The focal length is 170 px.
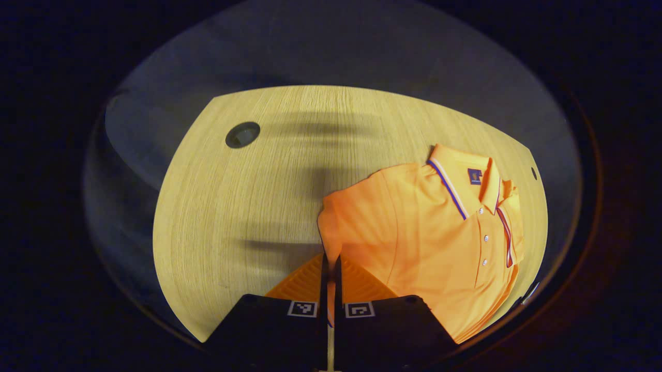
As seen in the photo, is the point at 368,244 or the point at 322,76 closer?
the point at 368,244

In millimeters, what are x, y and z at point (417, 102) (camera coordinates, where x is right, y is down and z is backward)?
(179, -206, -259)

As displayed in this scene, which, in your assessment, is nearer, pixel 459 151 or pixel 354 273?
pixel 354 273

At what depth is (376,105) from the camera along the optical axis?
0.25 m

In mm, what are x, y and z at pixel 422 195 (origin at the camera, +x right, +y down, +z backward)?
(118, 7, -190)

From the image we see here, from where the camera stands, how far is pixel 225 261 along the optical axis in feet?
0.50

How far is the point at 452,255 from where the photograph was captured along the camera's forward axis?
163 mm

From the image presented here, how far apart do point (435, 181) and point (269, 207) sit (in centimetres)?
21.9

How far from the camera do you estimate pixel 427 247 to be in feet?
0.55

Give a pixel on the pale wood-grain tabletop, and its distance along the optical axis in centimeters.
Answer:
(238,206), 17.8 centimeters

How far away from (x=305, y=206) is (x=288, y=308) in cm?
13.1

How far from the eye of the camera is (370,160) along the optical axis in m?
0.21

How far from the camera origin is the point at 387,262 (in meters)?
0.16

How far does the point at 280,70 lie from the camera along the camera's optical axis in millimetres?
205

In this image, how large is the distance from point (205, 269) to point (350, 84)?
0.41 m

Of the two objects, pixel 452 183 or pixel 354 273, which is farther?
pixel 452 183

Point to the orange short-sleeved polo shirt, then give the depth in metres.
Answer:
(424, 237), 0.172 metres

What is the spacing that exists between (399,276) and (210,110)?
45.1 cm

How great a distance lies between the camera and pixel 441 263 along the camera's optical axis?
0.521 feet
